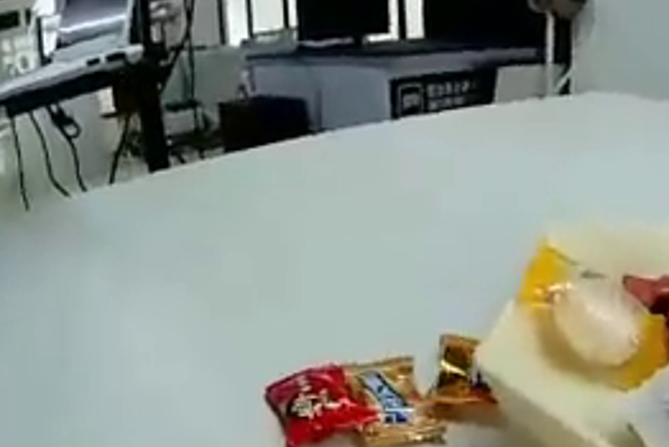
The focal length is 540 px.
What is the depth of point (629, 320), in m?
0.181
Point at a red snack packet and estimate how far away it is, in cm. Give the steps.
Location: (315, 402)
Endpoints: (278, 417), (353, 391)
Apparent size = sqrt((353 - 278)**2 + (417 - 391)**2) = 79 px
True size ~ 2.7 cm
Depth = focal length * true size / apparent size = 540 * 2.7 / 79 = 18.5 cm
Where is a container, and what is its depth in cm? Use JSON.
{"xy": [598, 445], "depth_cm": 12.1}
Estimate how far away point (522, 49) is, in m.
2.370
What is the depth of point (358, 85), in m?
2.167
